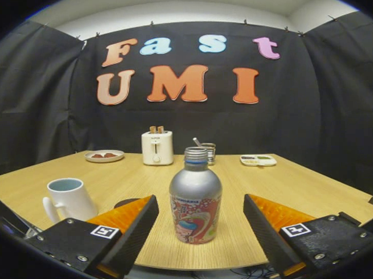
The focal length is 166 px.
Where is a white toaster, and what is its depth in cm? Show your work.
Pixel: (157, 147)
Edges: (141, 149), (172, 147)
Apparent size = √((172 − 141)² + (149 − 147)²) = 31 px
Physical size ≈ 14.5 cm
Distance = focal length × physical size / apparent size = 166 × 14.5 / 31 = 77.6 cm
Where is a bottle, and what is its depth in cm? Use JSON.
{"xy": [195, 200], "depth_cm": 19.3}
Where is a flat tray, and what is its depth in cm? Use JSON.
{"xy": [258, 159], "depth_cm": 74.7}
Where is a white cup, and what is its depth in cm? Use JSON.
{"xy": [69, 199], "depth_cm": 20.0}
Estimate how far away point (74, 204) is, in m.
0.207
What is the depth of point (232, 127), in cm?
93.8
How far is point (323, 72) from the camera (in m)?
0.764
